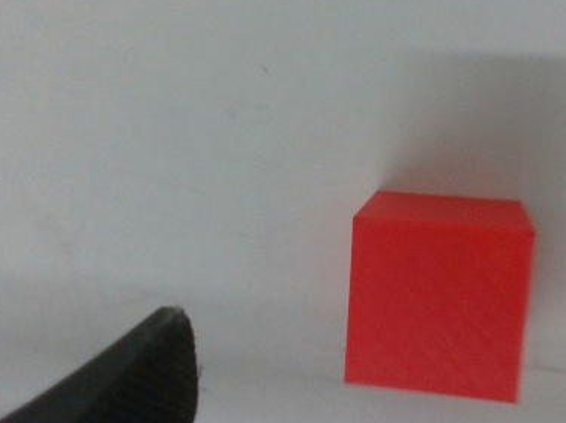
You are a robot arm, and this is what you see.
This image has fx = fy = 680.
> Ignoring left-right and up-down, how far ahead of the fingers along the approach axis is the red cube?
61 mm.
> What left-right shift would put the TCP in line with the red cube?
Right 14 mm.
